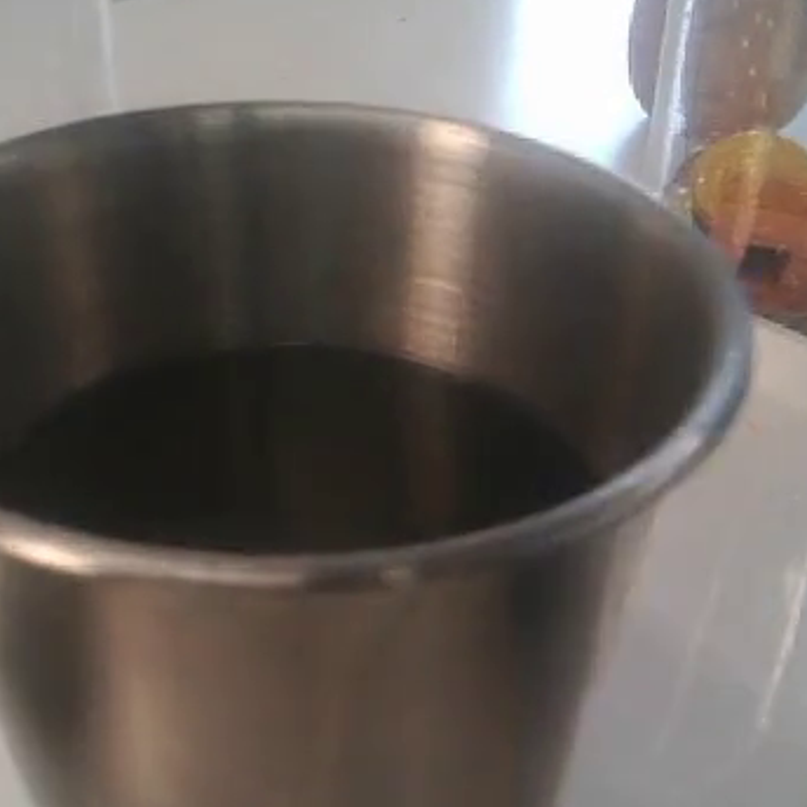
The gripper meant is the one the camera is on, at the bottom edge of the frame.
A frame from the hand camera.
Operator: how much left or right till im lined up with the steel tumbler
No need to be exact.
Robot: 6 millimeters left
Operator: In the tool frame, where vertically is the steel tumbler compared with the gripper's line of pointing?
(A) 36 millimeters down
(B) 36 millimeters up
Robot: (B) 36 millimeters up
